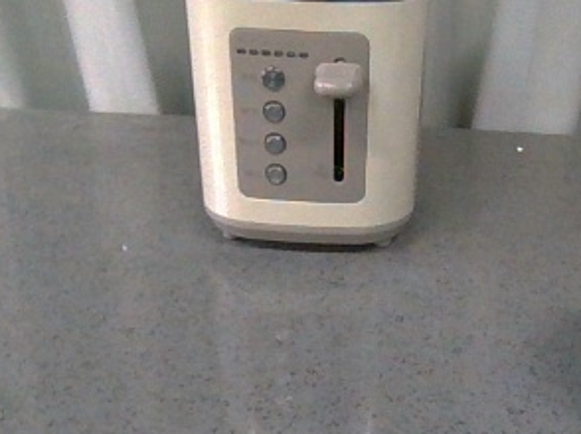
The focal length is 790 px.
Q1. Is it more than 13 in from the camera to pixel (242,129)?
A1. Yep.

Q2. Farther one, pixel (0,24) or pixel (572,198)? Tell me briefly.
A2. Pixel (0,24) is farther.

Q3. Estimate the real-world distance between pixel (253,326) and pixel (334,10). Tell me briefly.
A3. About 7.5 in.

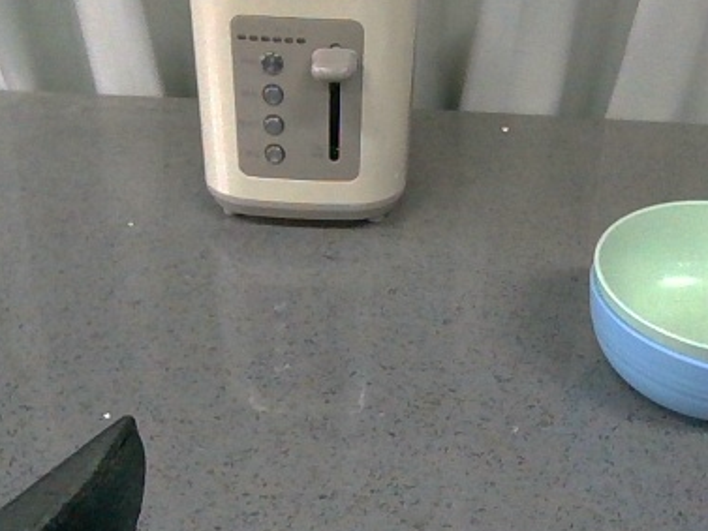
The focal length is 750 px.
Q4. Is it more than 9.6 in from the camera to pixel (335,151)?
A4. Yep.

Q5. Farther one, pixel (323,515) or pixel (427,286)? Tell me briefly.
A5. Pixel (427,286) is farther.

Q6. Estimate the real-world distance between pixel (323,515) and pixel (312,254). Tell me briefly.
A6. About 9.2 in.

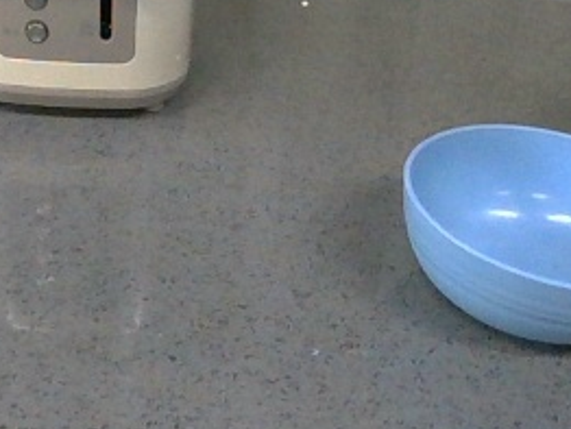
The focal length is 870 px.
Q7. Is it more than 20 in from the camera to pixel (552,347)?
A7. Nope.

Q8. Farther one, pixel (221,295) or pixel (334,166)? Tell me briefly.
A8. Pixel (334,166) is farther.

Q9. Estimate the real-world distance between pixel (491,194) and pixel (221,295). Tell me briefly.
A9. About 6.1 in.

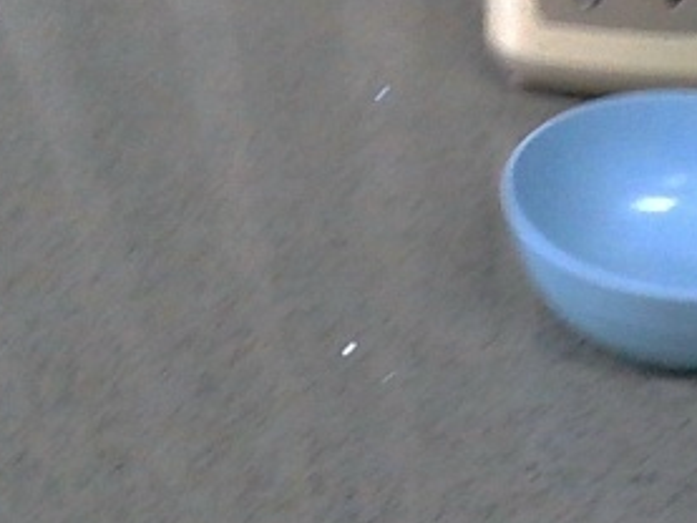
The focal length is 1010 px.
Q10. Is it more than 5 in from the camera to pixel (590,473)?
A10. Yep.

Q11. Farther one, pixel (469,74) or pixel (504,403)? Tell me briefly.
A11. Pixel (469,74) is farther.

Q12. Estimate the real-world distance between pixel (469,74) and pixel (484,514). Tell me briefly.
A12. About 12.5 in.

